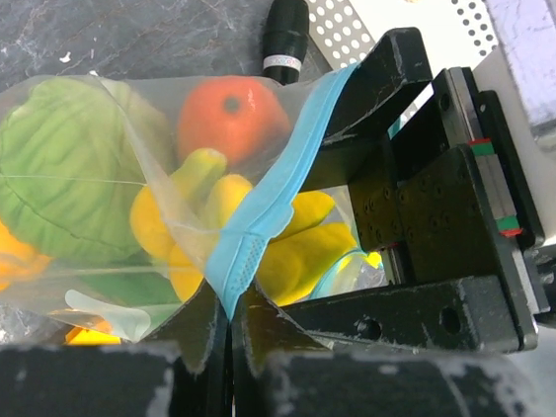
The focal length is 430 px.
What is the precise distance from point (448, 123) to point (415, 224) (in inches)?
1.50

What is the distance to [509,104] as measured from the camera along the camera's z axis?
0.433 feet

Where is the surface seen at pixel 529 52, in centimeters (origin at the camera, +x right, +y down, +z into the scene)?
(4.6, -2.9, 8.4)

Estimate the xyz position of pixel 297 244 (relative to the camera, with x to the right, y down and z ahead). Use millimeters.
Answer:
(9, 18, 219)

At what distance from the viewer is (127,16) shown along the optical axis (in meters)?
0.369

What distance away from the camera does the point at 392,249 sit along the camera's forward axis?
19.4 centimetres

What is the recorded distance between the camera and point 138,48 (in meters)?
0.373

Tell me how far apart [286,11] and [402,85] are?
1.025 ft

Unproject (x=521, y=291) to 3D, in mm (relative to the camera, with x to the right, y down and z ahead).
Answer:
(65, 23, 122)

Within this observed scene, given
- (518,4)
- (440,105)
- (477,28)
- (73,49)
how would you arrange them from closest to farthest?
(518,4)
(440,105)
(73,49)
(477,28)

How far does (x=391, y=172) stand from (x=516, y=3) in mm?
94

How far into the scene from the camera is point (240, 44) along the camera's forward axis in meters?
0.423

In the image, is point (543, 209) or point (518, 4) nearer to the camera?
point (518, 4)

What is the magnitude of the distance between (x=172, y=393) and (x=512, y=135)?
0.129m

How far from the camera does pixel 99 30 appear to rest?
0.357 meters

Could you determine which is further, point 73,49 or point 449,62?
point 449,62

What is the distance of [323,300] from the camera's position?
164 mm

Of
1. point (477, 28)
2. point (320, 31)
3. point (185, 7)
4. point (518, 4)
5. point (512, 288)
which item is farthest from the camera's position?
point (477, 28)

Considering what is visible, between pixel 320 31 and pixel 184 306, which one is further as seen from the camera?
pixel 320 31

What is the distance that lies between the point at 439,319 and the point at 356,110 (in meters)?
0.075

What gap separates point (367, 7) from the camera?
19.59 inches

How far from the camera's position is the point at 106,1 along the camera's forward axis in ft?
1.182
